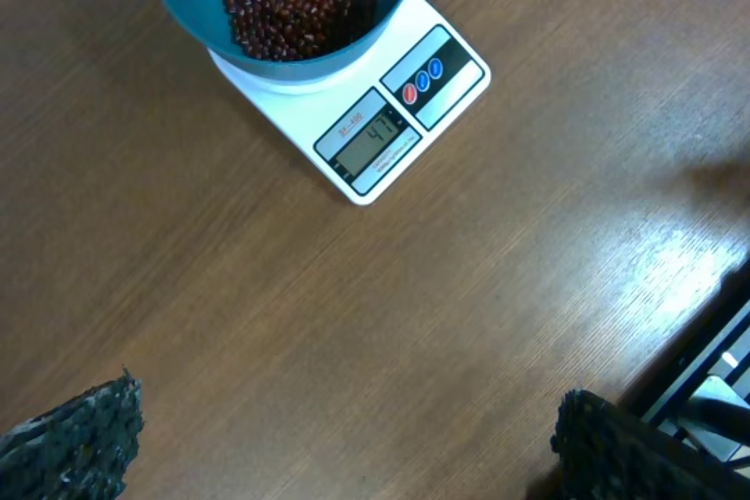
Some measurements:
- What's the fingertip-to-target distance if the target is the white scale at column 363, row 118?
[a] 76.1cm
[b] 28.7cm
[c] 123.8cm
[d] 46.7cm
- b
